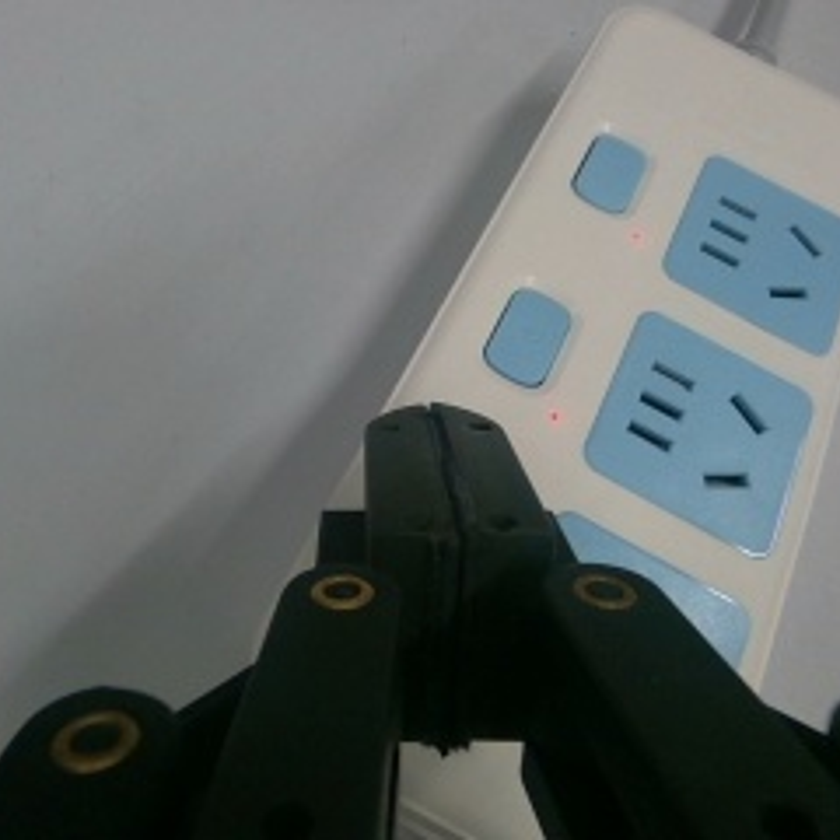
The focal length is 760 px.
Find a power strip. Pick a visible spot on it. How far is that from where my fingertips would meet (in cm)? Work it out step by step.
Where the fingertips would meet: pixel (422, 470), depth ≈ 11.4 cm
Power strip: pixel (642, 330), depth ≈ 13.5 cm
Ahead = object depth − fingertip depth = 13.5 − 11.4 = 2.1 cm
Right of the fingertips ≈ 4.1 cm
Down from the fingertips ≈ -2.3 cm
Straight-line distance = √(ahead² + right² + down²) = √(2.1² + 4.1² + (-2.3)²) = 5.1 cm
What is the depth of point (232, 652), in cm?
13.3
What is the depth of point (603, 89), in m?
0.155
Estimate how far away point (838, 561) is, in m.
0.155
